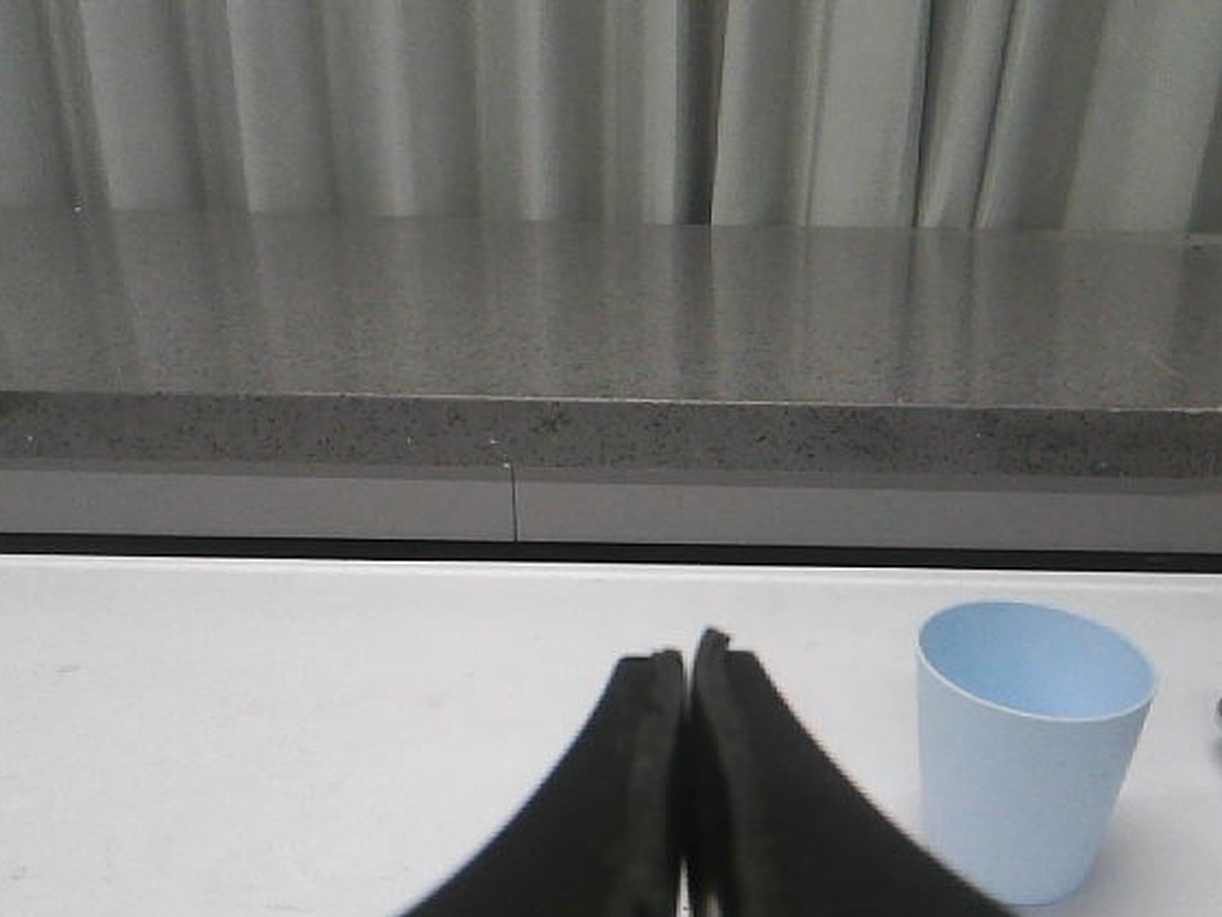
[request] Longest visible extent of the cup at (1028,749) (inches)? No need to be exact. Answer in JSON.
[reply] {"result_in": 4}
